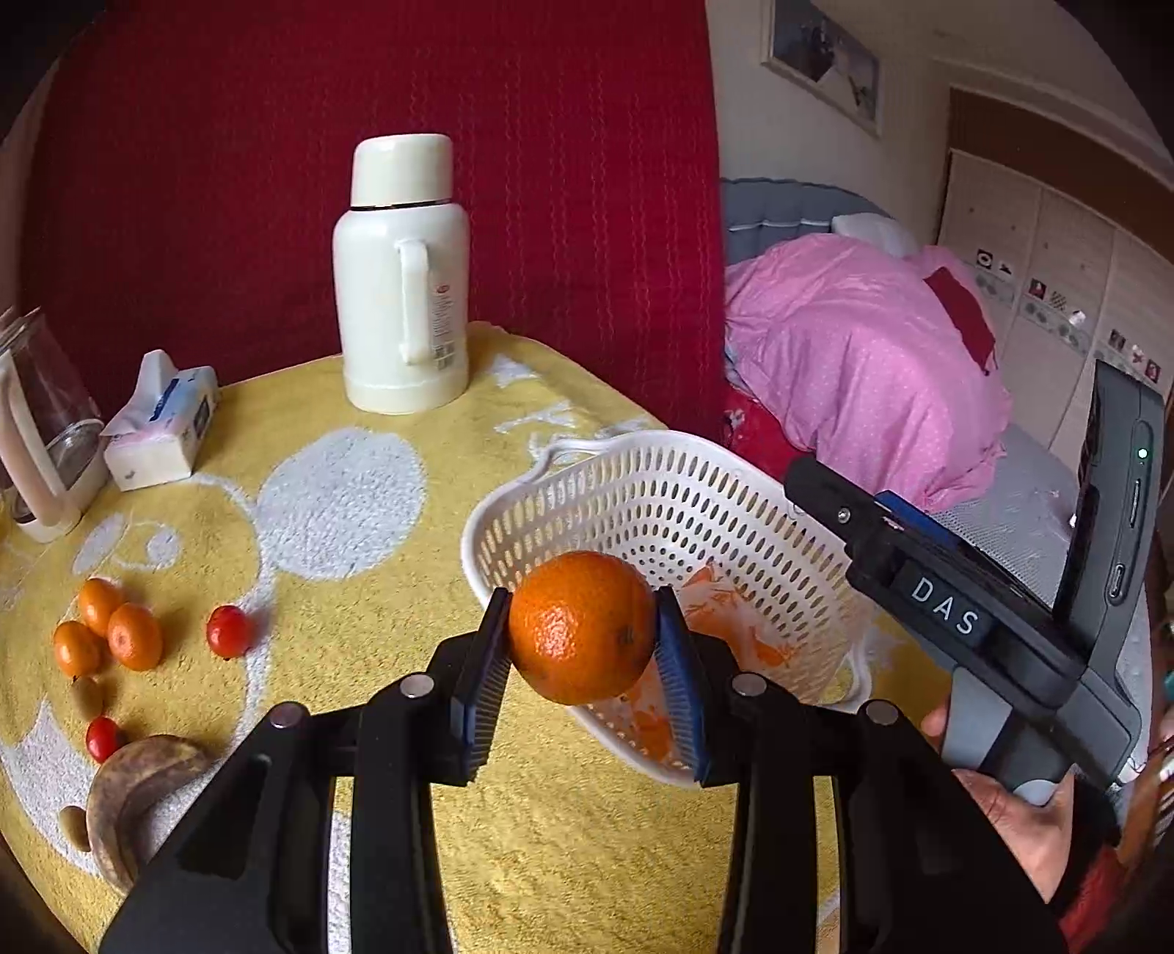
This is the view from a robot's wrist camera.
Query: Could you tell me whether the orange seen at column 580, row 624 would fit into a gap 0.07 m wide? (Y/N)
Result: Y
